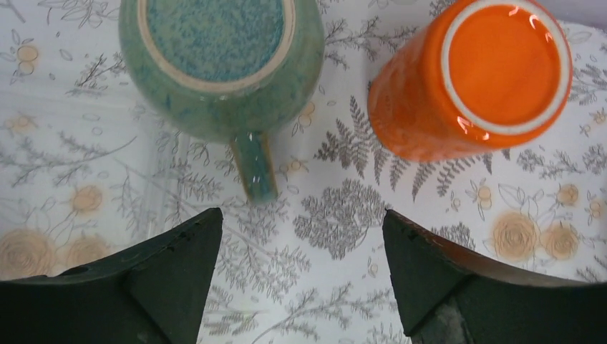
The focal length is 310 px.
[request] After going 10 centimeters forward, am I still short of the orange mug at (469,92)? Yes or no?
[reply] No.
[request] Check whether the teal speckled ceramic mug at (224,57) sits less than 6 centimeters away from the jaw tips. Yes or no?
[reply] No.
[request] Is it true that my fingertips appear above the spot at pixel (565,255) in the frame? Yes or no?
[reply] Yes.
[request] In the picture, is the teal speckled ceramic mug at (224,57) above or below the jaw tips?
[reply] Above.
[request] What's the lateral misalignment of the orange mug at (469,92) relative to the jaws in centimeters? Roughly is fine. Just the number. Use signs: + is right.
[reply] +8
